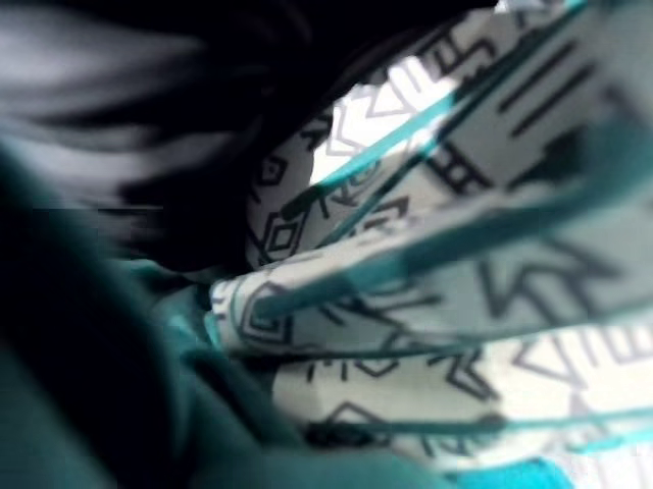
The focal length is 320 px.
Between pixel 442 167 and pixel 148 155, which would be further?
pixel 148 155

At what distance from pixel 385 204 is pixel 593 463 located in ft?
0.284

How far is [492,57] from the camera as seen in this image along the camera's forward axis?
0.095 metres

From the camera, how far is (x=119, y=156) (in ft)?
0.357

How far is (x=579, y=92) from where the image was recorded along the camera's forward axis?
6.8 cm

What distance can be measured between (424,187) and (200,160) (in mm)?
68

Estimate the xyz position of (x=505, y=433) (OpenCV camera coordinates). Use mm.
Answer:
(28, 26, 47)

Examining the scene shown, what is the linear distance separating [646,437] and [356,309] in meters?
0.039

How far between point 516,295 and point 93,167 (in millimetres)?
130

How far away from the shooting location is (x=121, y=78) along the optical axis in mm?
65

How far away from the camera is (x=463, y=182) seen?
55 millimetres

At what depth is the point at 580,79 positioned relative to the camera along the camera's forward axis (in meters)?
0.069

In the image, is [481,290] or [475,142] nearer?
[481,290]

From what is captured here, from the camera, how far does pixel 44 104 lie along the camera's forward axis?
89 mm

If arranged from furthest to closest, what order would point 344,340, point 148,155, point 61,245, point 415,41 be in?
1. point 148,155
2. point 415,41
3. point 344,340
4. point 61,245

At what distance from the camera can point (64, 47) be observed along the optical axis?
0.165ft

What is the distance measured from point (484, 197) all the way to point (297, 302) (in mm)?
34

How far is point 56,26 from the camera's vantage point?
0.157 feet

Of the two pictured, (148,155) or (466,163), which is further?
(148,155)

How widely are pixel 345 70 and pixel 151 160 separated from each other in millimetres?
66

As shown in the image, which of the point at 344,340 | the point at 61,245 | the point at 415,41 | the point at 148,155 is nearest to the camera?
the point at 61,245

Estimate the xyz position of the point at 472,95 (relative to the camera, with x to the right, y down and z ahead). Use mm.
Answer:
(44, -45, 89)

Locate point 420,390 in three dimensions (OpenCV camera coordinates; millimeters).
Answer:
(22, 27, 66)
